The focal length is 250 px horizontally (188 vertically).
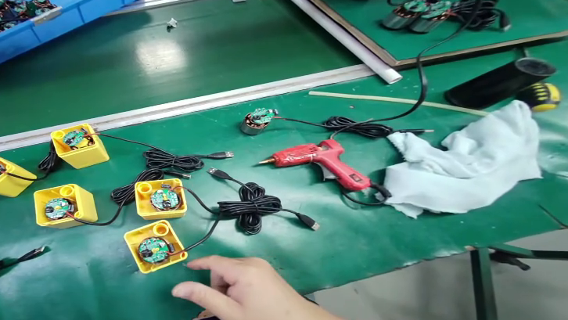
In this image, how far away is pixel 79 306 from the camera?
0.234 m

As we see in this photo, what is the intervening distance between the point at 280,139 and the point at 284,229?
0.194 metres

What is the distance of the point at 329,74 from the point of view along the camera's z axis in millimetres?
595

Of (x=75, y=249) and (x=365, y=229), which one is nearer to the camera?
(x=75, y=249)

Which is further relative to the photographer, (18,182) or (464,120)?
(464,120)

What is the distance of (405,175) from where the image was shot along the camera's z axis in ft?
1.562

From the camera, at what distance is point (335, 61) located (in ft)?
2.243

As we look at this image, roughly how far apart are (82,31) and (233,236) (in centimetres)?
68.6

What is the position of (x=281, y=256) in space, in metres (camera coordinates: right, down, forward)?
(-0.004, 0.175, 0.375)

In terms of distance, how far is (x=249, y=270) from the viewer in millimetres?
255

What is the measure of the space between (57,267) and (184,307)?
0.605ft

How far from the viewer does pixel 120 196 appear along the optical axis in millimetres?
307

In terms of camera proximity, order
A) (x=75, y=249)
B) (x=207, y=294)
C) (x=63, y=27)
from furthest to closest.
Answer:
(x=63, y=27)
(x=75, y=249)
(x=207, y=294)

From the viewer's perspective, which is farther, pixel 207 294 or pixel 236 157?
pixel 236 157

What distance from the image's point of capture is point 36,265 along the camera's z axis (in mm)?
230

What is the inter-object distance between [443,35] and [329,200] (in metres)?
0.471

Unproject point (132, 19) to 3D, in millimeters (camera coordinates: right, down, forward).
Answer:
(-338, -467, 531)

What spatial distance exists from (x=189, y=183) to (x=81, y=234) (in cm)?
19.4

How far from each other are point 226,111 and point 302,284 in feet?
1.202

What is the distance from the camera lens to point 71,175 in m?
0.309

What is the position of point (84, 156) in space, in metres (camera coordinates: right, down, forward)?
(-0.265, -0.009, 0.279)

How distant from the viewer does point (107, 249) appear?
0.279 m

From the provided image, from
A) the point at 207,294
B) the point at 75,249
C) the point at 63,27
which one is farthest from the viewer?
the point at 63,27
